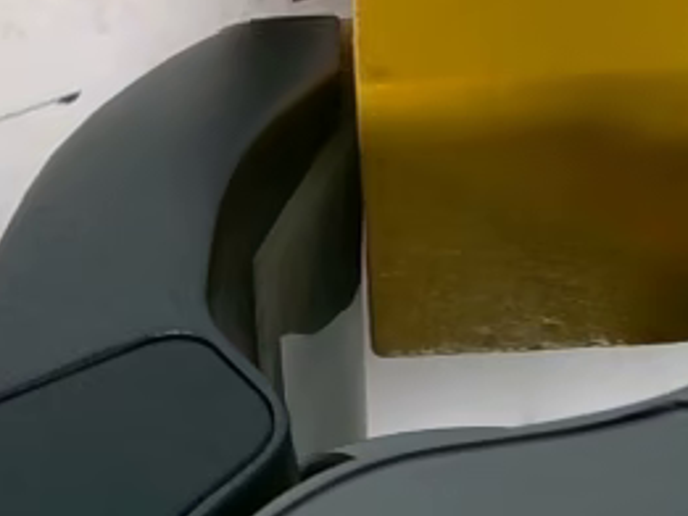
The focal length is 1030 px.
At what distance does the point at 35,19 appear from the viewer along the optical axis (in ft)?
0.668

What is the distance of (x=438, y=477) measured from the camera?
6.3cm

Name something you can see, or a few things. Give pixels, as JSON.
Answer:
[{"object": "yellow cube", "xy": [562, 122]}]

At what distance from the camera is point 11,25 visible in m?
0.204

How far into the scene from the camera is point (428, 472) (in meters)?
0.063
